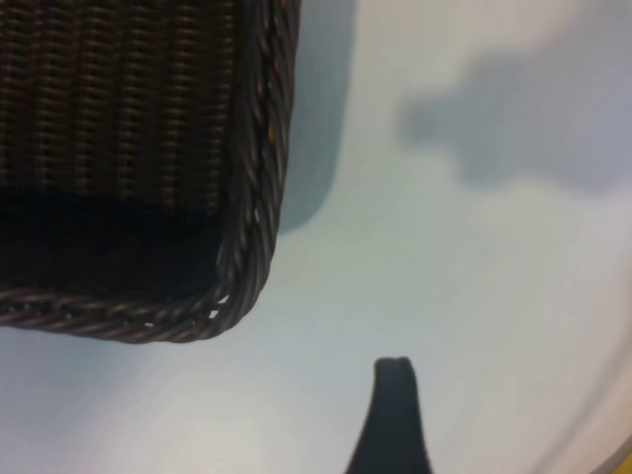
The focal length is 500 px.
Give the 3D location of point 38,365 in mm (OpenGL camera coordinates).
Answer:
(-150, -74, -272)

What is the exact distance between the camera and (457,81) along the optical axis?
269 mm

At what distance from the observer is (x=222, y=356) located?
271mm

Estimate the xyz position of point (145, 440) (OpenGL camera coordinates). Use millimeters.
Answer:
(-92, -114, -271)

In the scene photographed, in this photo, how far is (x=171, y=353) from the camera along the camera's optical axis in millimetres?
272

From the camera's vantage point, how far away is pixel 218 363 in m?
0.27

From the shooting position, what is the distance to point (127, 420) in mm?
272

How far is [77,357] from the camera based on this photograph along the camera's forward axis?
0.27m

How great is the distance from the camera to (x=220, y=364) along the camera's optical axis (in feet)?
0.89

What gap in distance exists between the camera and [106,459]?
0.27 metres

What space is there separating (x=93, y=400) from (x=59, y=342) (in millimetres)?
36

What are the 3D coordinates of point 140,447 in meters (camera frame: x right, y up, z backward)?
(-0.095, -0.118, -0.271)

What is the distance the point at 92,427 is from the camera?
0.891 ft
